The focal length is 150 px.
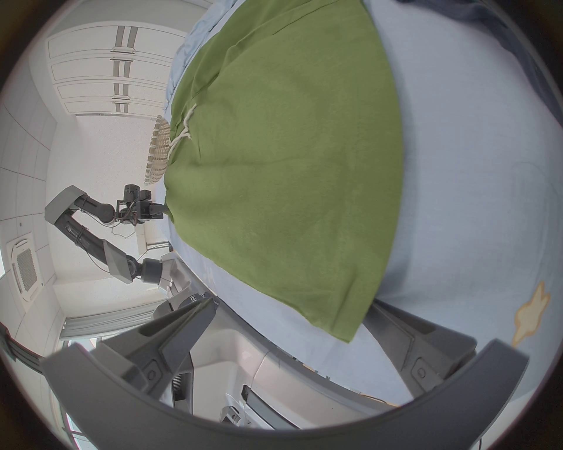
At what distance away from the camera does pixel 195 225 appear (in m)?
0.171

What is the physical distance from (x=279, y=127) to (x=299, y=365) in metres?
0.223

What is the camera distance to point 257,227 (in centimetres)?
11.0

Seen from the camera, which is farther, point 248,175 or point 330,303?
point 248,175

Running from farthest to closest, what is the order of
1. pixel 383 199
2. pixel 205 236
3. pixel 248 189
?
pixel 205 236, pixel 248 189, pixel 383 199

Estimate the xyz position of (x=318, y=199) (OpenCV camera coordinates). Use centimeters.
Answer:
(2.1, -1.5, 8.4)

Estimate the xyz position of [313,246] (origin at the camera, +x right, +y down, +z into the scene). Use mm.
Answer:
(19, 12, 87)

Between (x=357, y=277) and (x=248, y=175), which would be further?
(x=248, y=175)

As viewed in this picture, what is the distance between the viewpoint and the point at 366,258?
0.069m

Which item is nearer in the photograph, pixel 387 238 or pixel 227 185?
pixel 387 238

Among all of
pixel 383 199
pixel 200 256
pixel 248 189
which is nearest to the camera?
pixel 383 199

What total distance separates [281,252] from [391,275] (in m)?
0.066

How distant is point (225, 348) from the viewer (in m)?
0.163

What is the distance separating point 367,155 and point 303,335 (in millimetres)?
134

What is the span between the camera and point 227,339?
0.562 feet

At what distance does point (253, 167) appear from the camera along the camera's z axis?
12.0cm

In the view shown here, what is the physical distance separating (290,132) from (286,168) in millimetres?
26

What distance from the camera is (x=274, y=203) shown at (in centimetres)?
10.2

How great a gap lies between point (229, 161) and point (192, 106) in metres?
0.165

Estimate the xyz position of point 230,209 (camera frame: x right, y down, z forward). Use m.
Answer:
(-0.045, -0.014, 0.131)

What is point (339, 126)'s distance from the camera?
0.071 m

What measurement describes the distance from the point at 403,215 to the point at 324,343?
10.5 cm

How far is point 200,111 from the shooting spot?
17.8 cm
